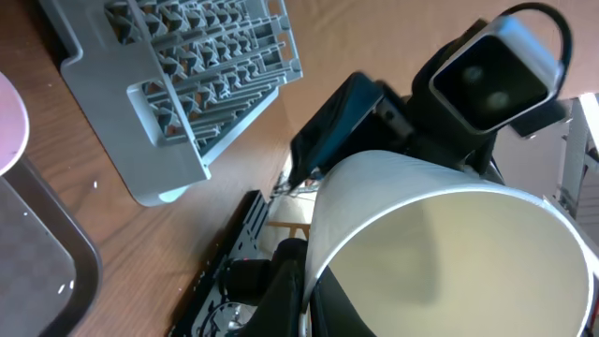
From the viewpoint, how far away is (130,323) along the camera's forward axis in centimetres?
31.7

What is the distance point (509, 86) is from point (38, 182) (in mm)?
336

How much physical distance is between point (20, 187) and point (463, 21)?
82.9 cm

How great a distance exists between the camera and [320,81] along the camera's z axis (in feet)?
2.71

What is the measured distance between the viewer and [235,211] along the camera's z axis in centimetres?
54.8

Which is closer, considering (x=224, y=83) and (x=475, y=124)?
(x=475, y=124)

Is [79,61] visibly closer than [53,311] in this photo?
No

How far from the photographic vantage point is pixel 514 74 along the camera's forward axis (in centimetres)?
13.9

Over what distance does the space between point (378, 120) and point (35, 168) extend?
27.7 centimetres

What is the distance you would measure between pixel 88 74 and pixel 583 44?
93.0cm

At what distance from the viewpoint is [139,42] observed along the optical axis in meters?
0.26

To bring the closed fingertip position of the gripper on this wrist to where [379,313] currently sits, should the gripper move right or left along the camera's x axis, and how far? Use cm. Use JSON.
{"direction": "right", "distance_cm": 3.6}

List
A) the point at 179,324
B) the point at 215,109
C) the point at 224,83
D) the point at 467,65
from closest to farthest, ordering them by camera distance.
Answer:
the point at 467,65 → the point at 179,324 → the point at 215,109 → the point at 224,83

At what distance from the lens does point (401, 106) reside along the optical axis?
0.611 feet

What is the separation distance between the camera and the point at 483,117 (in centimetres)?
16.2

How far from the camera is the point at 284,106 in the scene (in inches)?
34.62

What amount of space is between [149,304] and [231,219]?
0.21m

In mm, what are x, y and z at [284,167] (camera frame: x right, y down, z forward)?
(-47, -6, 814)

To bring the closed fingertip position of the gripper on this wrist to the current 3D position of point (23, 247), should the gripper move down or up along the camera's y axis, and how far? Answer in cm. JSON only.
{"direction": "down", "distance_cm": 2.8}

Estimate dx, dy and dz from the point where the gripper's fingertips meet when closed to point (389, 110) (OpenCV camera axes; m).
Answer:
(0.055, -0.069, 0.090)

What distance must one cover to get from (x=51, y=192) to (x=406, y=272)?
11.22 inches

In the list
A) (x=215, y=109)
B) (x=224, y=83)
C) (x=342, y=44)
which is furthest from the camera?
(x=342, y=44)

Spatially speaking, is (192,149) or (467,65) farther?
(192,149)

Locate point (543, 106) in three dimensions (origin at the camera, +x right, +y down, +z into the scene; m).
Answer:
(0.113, -0.029, 0.140)

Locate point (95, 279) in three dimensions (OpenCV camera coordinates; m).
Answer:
(-0.190, 0.102, 0.277)

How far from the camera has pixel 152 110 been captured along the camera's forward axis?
0.973ft

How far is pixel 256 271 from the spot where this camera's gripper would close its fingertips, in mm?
355
